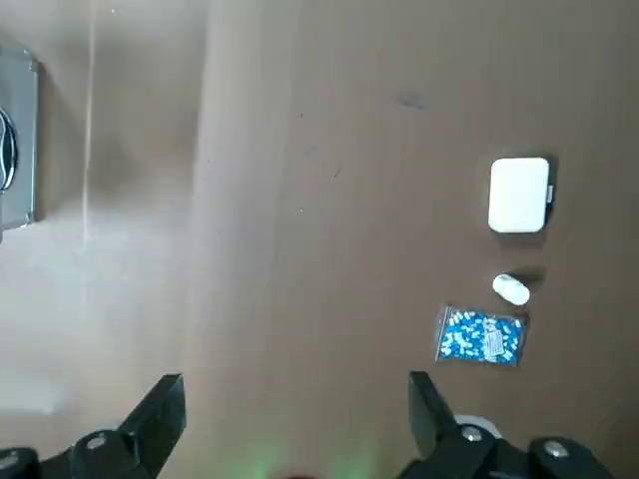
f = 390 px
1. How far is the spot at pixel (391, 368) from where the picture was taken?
roughly 64.8 cm
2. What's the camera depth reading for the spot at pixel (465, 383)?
roughly 65.4 cm
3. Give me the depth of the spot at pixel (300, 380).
roughly 65.2 cm
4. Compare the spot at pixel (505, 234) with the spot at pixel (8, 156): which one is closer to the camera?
the spot at pixel (8, 156)
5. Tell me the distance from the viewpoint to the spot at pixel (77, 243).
roughly 60.4 cm
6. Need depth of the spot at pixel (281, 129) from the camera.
roughly 56.9 cm
